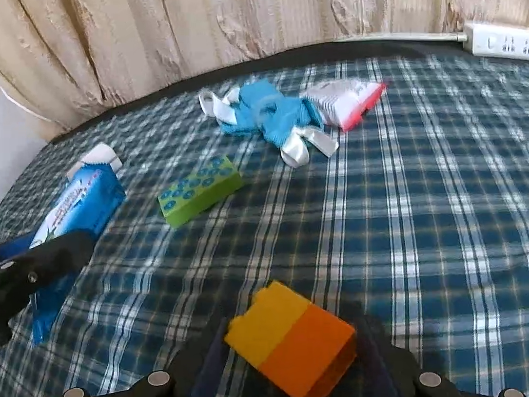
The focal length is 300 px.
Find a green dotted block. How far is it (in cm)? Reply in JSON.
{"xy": [211, 183], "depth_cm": 19.8}
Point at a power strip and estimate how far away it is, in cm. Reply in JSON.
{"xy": [487, 40], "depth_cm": 27.8}
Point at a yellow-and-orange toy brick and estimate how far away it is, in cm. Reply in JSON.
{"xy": [301, 346], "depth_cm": 9.6}
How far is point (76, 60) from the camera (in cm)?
35.5
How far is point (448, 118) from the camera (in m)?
0.211
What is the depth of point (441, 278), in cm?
13.2
